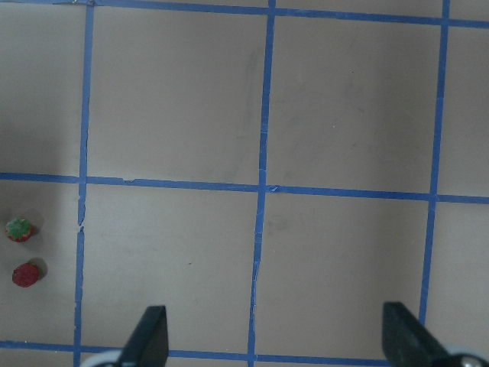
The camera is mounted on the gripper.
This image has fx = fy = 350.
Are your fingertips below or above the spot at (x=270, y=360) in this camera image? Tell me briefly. In the camera image, the fingertips are above the spot at (x=270, y=360).
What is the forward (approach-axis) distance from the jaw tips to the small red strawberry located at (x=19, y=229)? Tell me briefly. Roughly 29.3 cm.
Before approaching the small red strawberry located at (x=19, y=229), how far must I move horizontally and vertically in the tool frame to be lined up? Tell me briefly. It's 30.9 cm to the left and 3.1 cm down.
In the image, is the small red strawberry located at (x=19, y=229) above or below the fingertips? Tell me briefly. In the image, the small red strawberry located at (x=19, y=229) is above the fingertips.
